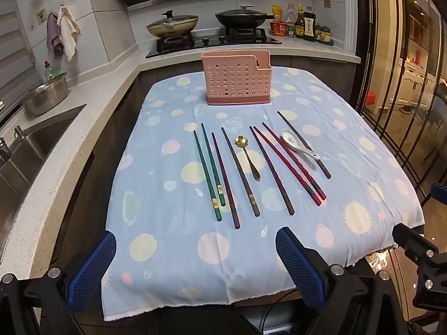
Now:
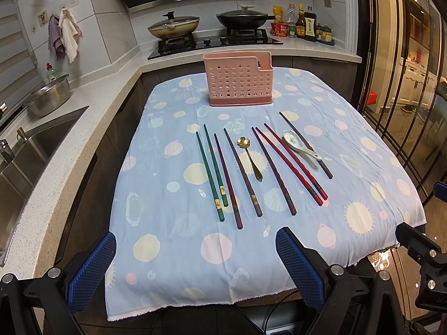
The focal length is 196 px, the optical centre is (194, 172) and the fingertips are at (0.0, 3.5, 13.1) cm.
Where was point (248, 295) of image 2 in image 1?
[245, 296]
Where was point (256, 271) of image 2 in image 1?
[253, 271]
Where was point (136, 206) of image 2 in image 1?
[132, 204]
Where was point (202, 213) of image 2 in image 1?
[198, 212]
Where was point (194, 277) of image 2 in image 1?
[191, 277]
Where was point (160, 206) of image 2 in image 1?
[156, 205]
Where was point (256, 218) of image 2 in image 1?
[253, 218]
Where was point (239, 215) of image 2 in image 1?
[236, 214]
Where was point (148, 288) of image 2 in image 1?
[144, 287]
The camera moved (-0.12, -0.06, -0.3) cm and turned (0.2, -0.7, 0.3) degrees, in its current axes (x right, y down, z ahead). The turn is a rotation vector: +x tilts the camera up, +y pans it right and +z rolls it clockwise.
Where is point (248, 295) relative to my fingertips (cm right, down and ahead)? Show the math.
Same point in image 1: (245, 296)
Lens distortion: too large to triangulate
Depth by eye ≈ 24.1 cm
Right of the camera ≈ 8.0 cm
Down from the camera ≈ 18.3 cm
Offset = (right, down, depth) − fingertips = (8.0, 18.3, 24.1) − (0.0, 3.5, 13.1) = (8.0, 14.8, 11.0) cm
Would the fingertips close on that exact spot? no
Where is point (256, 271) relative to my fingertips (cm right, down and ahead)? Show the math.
Same point in image 1: (253, 271)
Lens distortion: too large to triangulate
Depth by eye ≈ 23.5 cm
Right of the camera ≈ 8.5 cm
Down from the camera ≈ 13.7 cm
Offset = (right, down, depth) − fingertips = (8.5, 13.7, 23.5) − (0.0, 3.5, 13.1) = (8.5, 10.2, 10.4) cm
Would the fingertips close on that exact spot? no
